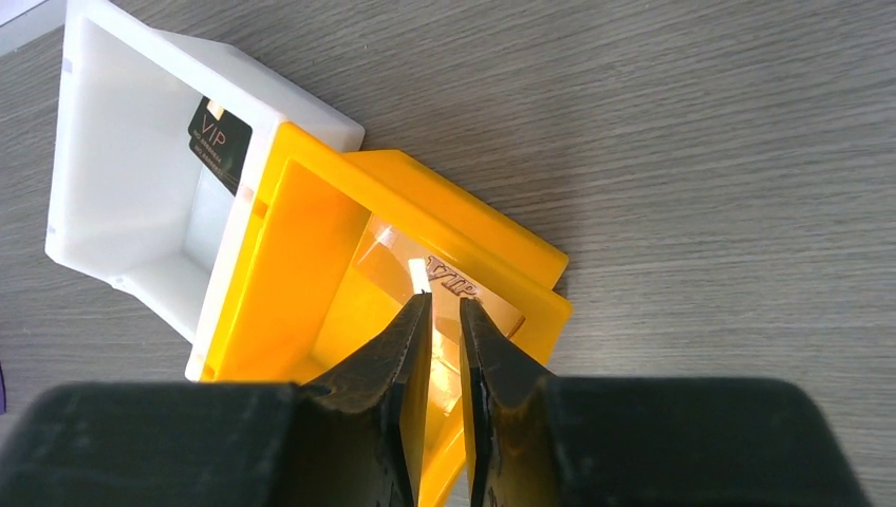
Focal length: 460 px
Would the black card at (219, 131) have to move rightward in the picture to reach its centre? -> yes
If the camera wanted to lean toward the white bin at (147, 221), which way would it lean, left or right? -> left
